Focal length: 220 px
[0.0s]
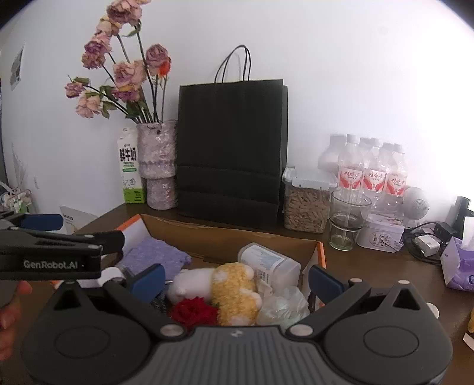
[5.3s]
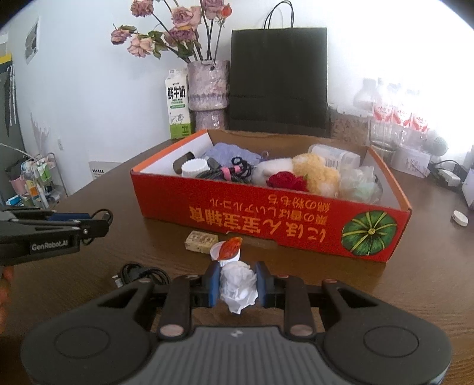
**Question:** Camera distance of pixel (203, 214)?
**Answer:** Roughly 25.2 centimetres.

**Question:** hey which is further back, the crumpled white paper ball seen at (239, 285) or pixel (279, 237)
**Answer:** Pixel (279, 237).

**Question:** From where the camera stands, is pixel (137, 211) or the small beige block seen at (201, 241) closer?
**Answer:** The small beige block seen at (201, 241).

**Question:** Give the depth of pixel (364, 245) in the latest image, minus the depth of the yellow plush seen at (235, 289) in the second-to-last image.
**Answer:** -4.6 centimetres.

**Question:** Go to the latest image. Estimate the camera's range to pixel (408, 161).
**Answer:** Roughly 41.1 centimetres.

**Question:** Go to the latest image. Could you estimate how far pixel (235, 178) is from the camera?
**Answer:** Roughly 30.2 centimetres.

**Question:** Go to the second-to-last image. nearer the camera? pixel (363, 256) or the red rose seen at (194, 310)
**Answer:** The red rose seen at (194, 310).

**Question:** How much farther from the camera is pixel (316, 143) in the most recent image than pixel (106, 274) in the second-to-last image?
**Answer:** 11.4 centimetres.

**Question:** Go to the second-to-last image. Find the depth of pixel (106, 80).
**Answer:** Roughly 59.7 centimetres.

